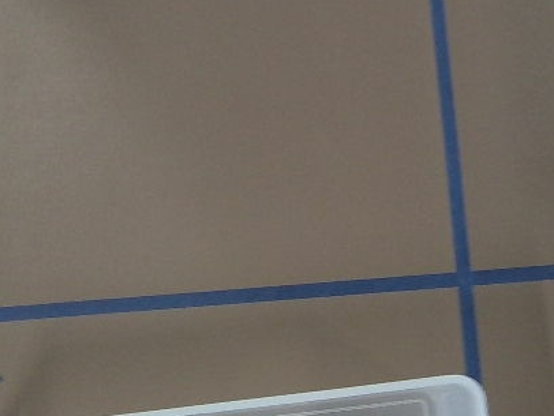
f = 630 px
<question>Depth to the spot at 456,96, please. Measure in mm. Answer in JSON.</question>
<answer>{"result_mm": 451}</answer>
<question>Given 860 mm, is the spot at 225,337 nearer the camera than that? Answer in JSON.</question>
<answer>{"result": true}</answer>
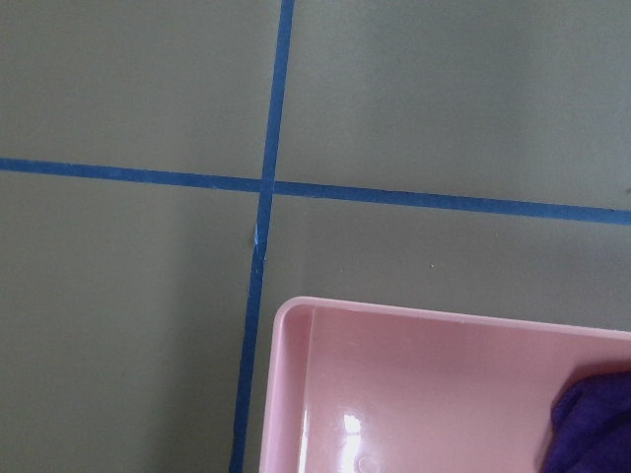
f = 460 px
<question>Depth to the spot at 613,107, please. Measure in mm. Answer in JSON.</question>
<answer>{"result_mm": 328}</answer>
<question>Given 240 mm, is the spot at 473,439 nearer the camera than that? Answer in JSON.</question>
<answer>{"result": false}</answer>
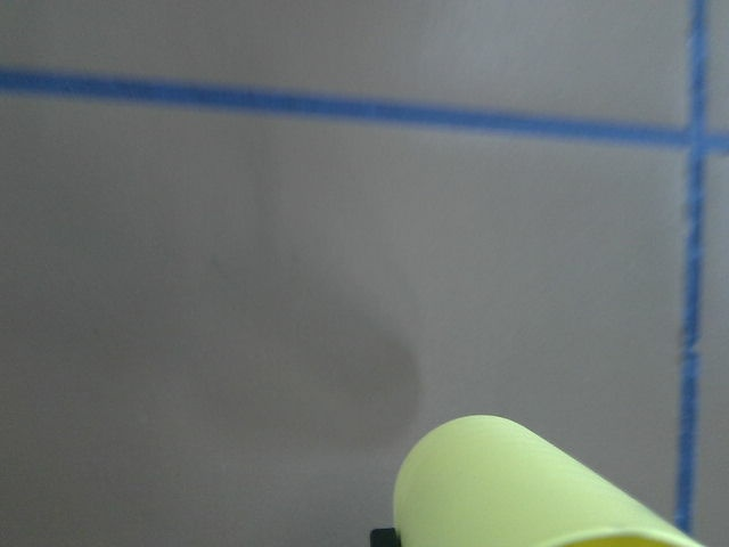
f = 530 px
<question>Depth to the spot at 256,345, please. Measure in mm. Answer in JSON.</question>
<answer>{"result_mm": 229}</answer>
<question>Given 70 mm, is the spot at 645,524 nearer the camera than that? Answer in JSON.</question>
<answer>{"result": false}</answer>
